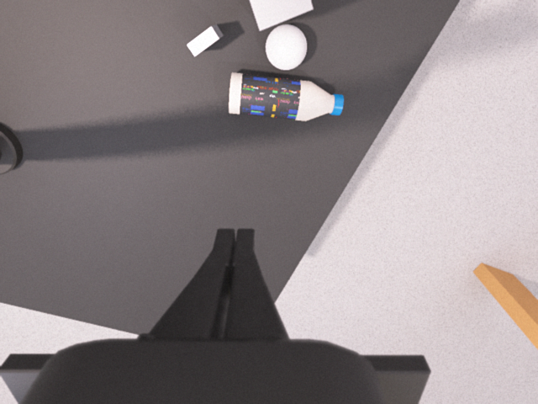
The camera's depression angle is 60°.
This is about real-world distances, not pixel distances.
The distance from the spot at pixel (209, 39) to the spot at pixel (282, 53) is 0.094m.
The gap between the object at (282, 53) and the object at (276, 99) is 0.012m.
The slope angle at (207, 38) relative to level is 0°.
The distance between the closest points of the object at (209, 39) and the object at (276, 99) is 0.045m.
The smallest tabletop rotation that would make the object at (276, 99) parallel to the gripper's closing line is 6°.
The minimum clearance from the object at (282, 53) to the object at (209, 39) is 0.061m.
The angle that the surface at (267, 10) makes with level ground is 0°.
